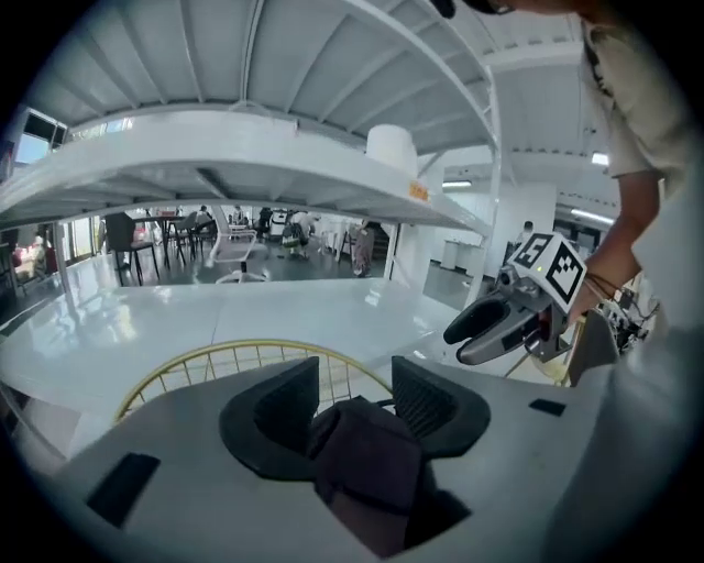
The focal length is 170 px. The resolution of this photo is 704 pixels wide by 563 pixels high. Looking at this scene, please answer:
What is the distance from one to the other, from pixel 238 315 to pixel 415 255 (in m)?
1.011

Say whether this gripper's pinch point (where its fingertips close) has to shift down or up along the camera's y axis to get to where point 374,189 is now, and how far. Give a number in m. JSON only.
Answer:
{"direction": "up", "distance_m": 0.194}

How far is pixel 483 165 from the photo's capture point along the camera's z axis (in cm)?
251.4

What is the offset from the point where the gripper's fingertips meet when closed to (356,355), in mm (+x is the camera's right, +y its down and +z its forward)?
(0, 140, 293)

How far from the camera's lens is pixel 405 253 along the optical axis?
1.085 m

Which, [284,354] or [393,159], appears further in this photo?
[284,354]

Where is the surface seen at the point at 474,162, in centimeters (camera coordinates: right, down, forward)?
(251.7, -246.4, 257.4)

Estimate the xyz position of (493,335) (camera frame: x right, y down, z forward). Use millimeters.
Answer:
(158, 63, 151)

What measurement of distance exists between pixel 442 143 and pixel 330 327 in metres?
0.964

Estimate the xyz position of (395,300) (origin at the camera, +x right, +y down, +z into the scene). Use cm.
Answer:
(20.3, 10.1, 79.3)

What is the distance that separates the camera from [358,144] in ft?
2.476

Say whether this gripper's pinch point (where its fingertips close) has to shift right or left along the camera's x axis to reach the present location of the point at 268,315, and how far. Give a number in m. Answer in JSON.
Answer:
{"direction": "left", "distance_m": 0.285}

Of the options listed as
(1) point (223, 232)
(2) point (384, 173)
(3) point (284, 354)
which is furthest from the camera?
(1) point (223, 232)

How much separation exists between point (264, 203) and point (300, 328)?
555 millimetres

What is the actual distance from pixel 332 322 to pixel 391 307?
0.954 ft

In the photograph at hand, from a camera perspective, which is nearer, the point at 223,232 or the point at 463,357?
the point at 463,357

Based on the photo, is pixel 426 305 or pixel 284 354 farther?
pixel 426 305

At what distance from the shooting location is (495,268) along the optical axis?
3.181 m

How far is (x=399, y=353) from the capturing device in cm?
44.1

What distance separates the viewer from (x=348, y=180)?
0.671ft

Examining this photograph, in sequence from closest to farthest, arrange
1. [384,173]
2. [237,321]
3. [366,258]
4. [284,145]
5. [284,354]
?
[284,145], [384,173], [284,354], [237,321], [366,258]

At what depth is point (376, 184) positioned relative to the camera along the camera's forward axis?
0.229m

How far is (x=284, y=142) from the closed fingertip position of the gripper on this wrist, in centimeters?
22.5

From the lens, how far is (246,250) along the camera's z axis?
127.3 centimetres

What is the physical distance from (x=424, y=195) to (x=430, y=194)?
2.4 centimetres

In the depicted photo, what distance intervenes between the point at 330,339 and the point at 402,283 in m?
0.784

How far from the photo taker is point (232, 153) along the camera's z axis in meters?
0.122
